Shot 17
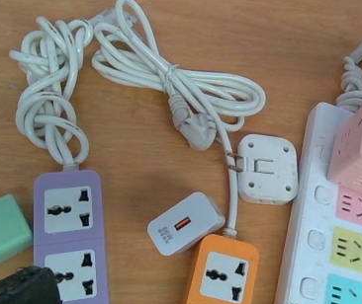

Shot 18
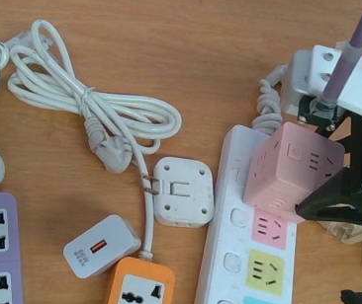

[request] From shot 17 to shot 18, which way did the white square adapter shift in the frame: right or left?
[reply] left
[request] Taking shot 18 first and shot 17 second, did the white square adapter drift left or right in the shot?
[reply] right
